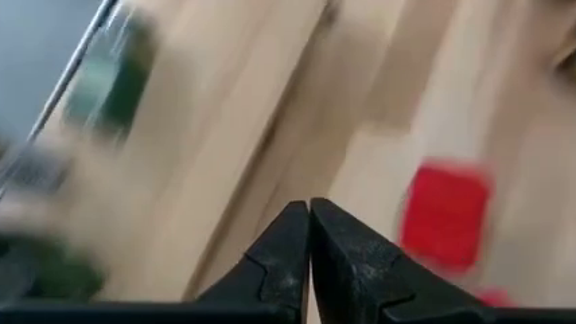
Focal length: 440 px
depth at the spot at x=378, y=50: 40.5 cm.
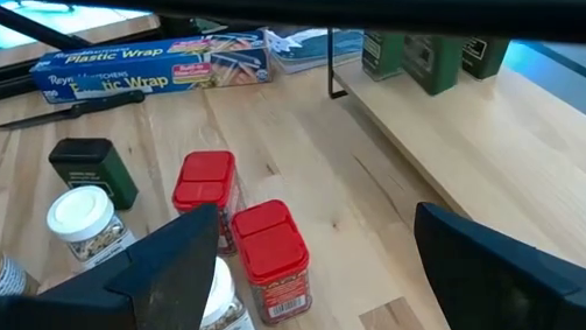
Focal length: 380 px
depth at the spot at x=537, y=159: 37.1 cm.
